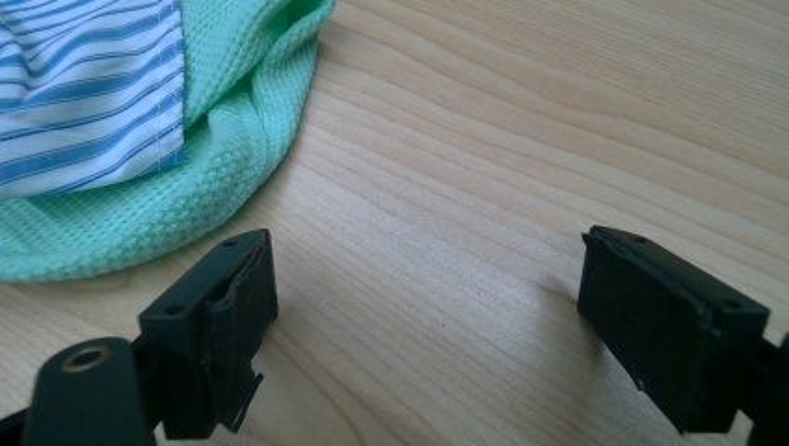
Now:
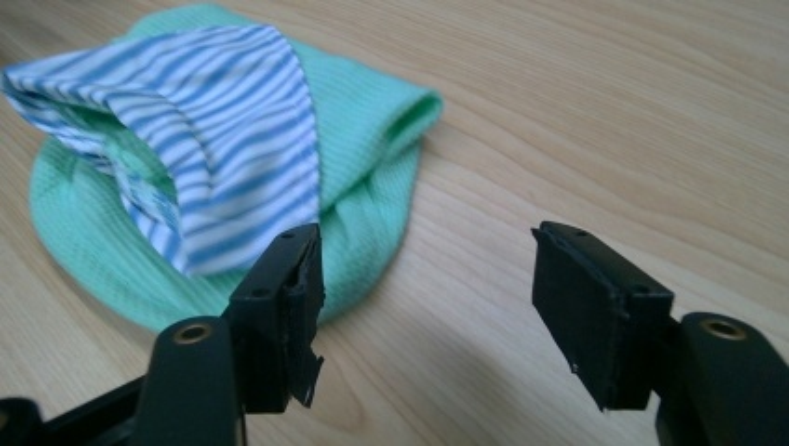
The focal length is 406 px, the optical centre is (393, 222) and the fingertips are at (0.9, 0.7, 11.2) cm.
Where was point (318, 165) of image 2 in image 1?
[183, 68]
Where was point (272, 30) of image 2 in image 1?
out of view
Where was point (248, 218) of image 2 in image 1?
[87, 128]
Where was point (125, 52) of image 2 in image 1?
out of view
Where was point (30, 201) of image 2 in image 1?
out of view
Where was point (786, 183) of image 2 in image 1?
[717, 75]
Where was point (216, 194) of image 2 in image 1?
[35, 95]
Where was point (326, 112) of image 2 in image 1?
[194, 8]
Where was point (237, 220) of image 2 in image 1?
[69, 129]
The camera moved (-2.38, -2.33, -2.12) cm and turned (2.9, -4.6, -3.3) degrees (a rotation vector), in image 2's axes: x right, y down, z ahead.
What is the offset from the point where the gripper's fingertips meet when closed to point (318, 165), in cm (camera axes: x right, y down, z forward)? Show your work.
Match in image 1: (183, 68)
Lens distortion: small
Without the rotation = (183, 68) rotated by (-2.9, 4.6, 3.3) degrees = (234, 86)
Disparity in x = 234 − 318 = -84 px
Pixels from centre = 234 − 393 = -159 px
Depth = (focal length × move right − pixels from centre × move ahead) ÷ disparity = (406 × (-2.38) − (-159) × (-2.12)) ÷ (-84) = (-966.28 − 337.08) ÷ (-84) = -1303.36 ÷ (-84) = 15.5 cm
Right of the camera = (x − centre x) × depth ÷ focal length = (318 − 393) × 15.5 ÷ 406 = -2.9 cm
Down from the camera = (y − centre y) × depth ÷ focal length = (165 − 222) × 15.5 ÷ 406 = -2.2 cm
Offset = (right, down, depth) − fingertips = (-2.9, -2.2, 15.5) − (0.9, 0.7, 11.2) = (-3.8, -2.9, 4.3) cm
Is that point where the fingertips would close? no
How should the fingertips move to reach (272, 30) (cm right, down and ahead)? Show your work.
Match in image 1: out of view, so can't triangulate
Depth by eye ≈ 19.3 cm
Right of the camera = (x − centre x) × depth ÷ focal length = (272 − 393) × 19.3 ÷ 406 = -5.8 cm
Down from the camera = (y − centre y) × depth ÷ focal length = (30 − 222) × 19.3 ÷ 406 = -9.1 cm
Offset = (right, down, depth) − fingertips = (-5.8, -9.1, 19.3) − (0.9, 0.7, 11.2) = (-6.7, -9.8, 8.1) cm
Is that point where the fingertips would close? no
